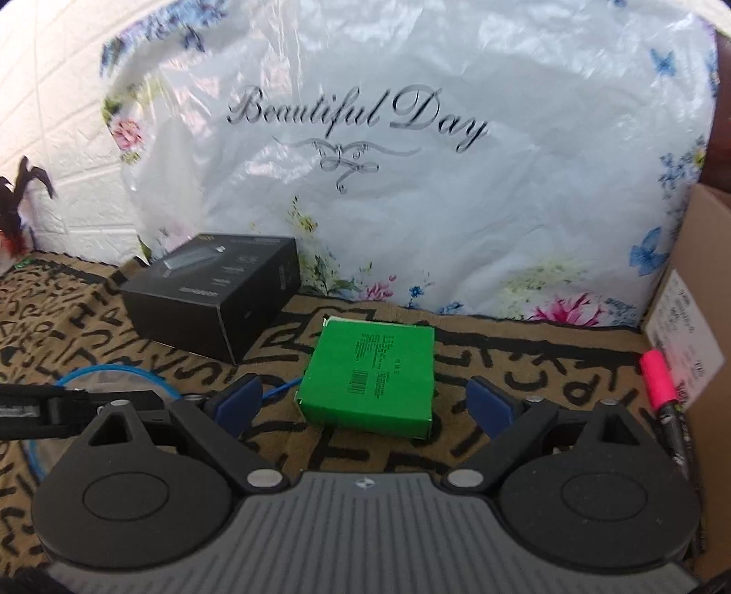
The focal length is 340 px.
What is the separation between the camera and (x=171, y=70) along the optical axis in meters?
0.182

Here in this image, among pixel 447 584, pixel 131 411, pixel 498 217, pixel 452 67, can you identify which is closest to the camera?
pixel 447 584

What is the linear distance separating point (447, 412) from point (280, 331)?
0.115 metres

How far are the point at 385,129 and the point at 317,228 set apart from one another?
85 millimetres

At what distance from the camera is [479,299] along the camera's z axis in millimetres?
227

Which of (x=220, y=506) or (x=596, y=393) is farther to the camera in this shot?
(x=596, y=393)

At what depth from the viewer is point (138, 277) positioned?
201mm

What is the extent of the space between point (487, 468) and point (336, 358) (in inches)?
4.43

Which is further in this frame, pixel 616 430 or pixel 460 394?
pixel 460 394

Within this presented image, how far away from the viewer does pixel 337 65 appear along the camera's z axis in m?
0.160

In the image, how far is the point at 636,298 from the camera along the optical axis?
184 mm

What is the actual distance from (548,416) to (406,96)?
167 mm

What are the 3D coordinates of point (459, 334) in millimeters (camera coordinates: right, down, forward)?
(58, 23, 205)

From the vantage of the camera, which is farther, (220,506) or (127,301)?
(127,301)

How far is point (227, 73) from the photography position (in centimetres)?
17.7

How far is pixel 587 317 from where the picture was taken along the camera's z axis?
0.206m

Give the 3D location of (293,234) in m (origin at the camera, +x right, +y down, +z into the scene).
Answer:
(-0.052, -0.046, 0.240)

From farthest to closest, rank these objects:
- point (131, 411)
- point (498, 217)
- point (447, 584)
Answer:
point (498, 217) > point (131, 411) > point (447, 584)

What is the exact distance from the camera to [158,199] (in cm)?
26.0

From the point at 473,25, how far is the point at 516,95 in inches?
1.76

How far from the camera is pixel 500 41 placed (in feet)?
0.422

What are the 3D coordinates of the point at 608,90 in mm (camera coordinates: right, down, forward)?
(130, -112, 122)

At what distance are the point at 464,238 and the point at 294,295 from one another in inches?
5.06
